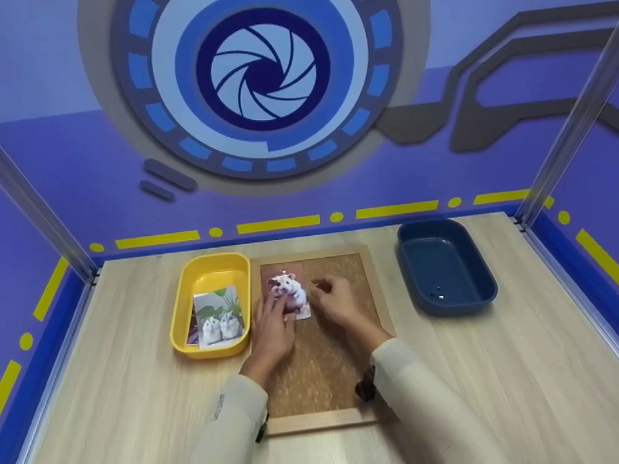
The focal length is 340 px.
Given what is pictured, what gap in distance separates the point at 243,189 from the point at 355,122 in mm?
297

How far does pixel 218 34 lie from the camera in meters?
0.552

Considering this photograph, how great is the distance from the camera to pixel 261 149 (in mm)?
735

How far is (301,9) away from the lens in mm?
543

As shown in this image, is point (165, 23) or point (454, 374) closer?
point (165, 23)

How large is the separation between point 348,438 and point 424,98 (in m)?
0.661

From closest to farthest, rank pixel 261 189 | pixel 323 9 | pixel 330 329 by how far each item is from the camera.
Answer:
1. pixel 323 9
2. pixel 330 329
3. pixel 261 189

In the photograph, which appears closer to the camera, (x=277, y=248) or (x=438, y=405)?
(x=438, y=405)

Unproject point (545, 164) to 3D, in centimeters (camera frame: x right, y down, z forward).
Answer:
(56.9, -16.5, 85.6)

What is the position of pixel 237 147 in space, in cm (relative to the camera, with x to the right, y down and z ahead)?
(-15.5, -18.2, 72.3)

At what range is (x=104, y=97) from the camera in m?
0.600

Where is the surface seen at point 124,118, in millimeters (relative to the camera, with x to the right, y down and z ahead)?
(-357, -219, 635)

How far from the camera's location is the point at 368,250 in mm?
880

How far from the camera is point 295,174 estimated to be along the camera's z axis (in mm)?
796

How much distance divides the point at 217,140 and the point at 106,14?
0.274 m

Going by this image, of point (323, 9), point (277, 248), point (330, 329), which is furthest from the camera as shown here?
point (277, 248)

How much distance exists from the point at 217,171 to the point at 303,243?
0.299 metres

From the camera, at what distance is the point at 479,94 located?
71.5cm

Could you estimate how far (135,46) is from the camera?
1.788ft

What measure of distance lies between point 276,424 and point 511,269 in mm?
644

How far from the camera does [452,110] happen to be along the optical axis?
0.729m

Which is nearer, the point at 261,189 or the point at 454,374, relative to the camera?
the point at 454,374

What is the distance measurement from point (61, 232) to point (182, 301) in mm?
350
